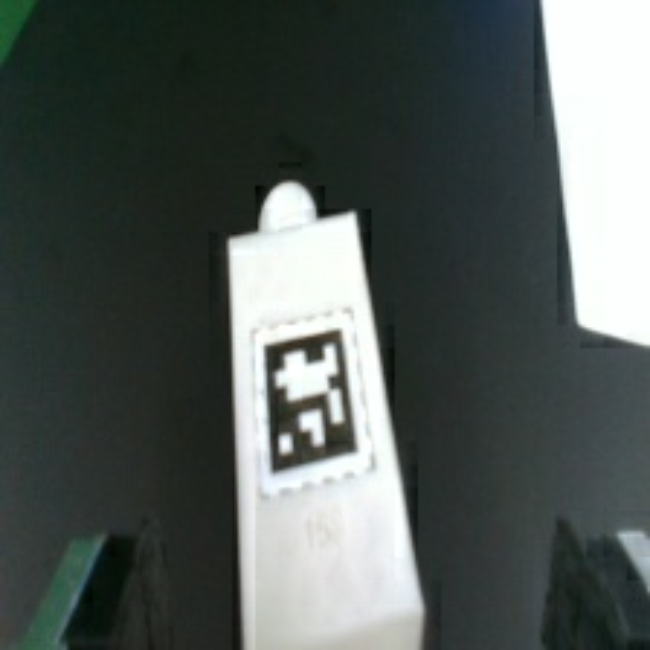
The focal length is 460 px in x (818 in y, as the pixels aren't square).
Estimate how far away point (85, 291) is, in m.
0.16
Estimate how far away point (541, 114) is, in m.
0.20
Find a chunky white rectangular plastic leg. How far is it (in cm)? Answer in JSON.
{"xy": [329, 564], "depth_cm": 9.4}
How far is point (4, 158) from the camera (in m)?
0.19
